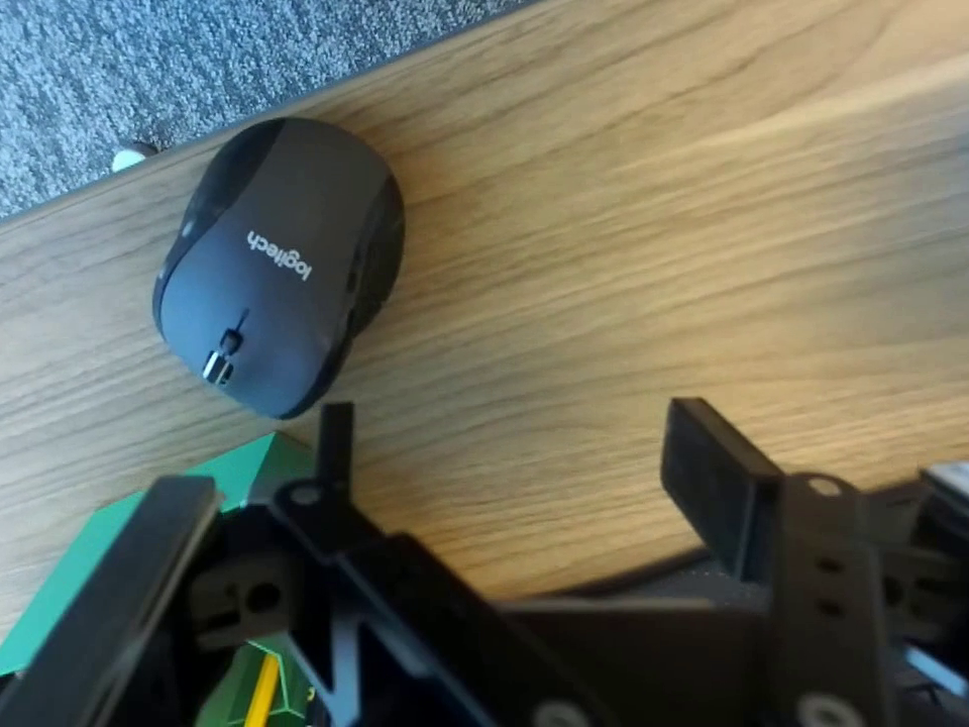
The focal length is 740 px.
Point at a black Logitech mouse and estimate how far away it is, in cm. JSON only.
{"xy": [276, 281], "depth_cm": 21.4}
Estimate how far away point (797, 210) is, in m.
0.217
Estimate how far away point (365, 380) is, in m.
0.270
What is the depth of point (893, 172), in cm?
20.8
